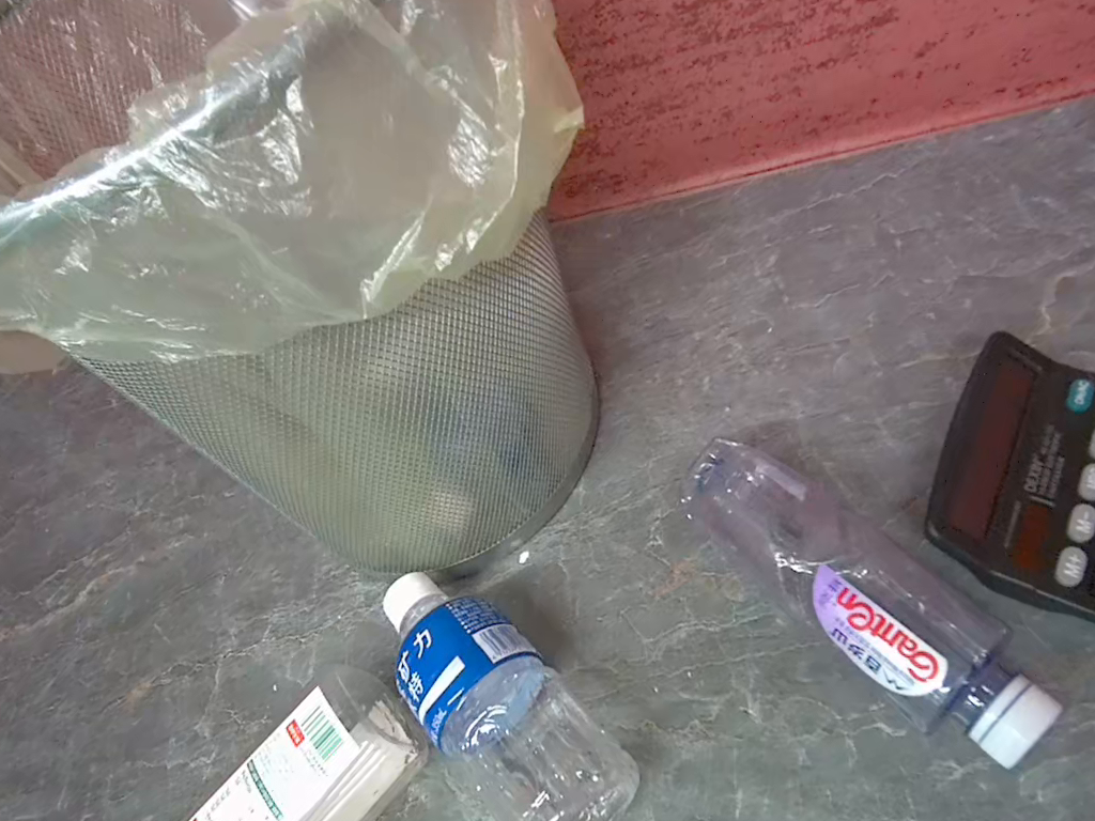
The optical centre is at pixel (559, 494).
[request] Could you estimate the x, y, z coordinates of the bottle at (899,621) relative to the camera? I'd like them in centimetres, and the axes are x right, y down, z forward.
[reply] [14.2, 5.1, 29.7]
